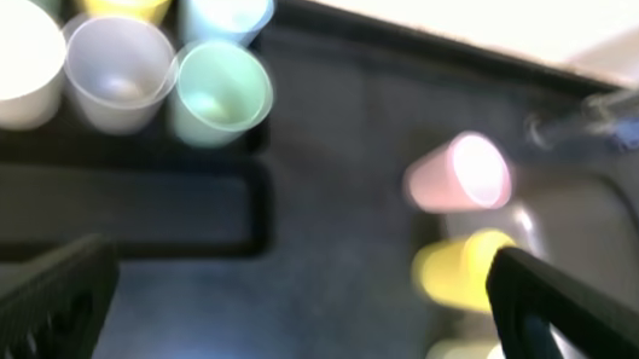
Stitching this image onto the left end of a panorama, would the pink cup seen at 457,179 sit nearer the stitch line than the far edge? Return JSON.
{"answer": "yes"}
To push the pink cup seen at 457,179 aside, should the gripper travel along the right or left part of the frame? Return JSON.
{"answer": "right"}
